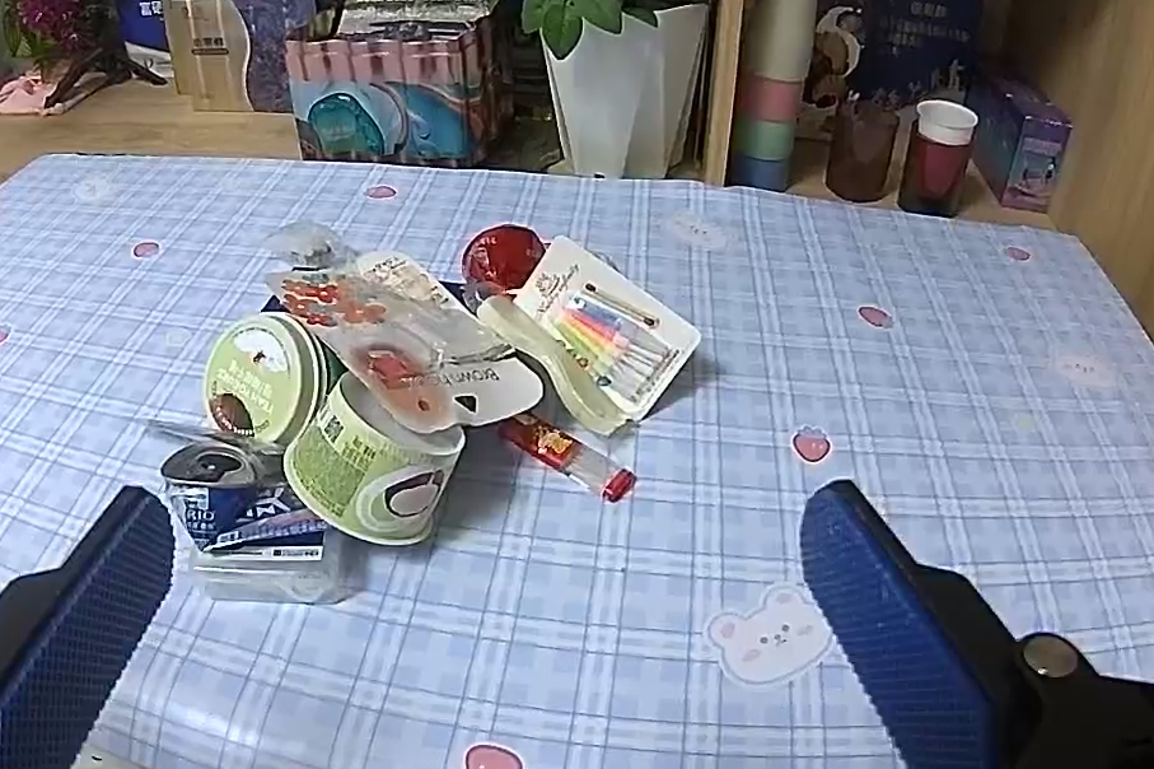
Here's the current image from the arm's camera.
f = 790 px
The white pot at (626, 89) appears at a camera distance of 715 millimetres.
The green paper cup at (378, 480) appears at a camera distance of 360 millimetres.
The span of the green paper cup at (378, 480) from edge to edge is 76 millimetres.
A string stretched from the green paper cup at (378, 480) to the white pot at (626, 89) would measure 482 millimetres.
